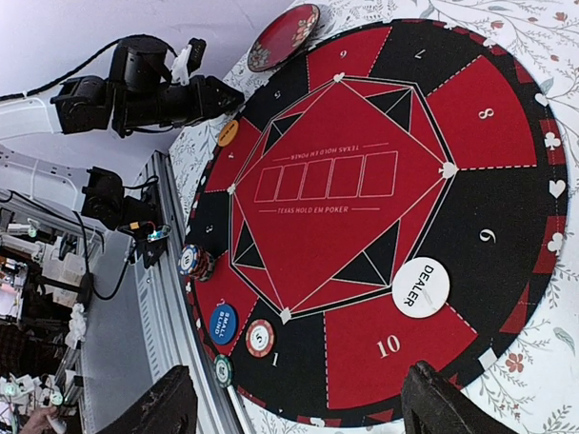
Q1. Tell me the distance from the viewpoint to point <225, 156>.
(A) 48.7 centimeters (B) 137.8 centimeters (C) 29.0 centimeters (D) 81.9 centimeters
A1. (A) 48.7 centimeters

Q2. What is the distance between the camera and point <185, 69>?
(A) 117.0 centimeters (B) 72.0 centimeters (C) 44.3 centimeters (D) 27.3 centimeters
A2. (C) 44.3 centimeters

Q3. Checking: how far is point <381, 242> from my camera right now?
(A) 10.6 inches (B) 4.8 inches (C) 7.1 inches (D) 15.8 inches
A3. (A) 10.6 inches

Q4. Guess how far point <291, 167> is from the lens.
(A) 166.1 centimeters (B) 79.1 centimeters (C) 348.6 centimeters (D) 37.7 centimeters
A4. (D) 37.7 centimeters

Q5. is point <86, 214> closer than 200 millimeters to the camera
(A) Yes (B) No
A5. (B) No

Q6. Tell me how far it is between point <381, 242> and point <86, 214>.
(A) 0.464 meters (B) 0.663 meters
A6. (A) 0.464 meters

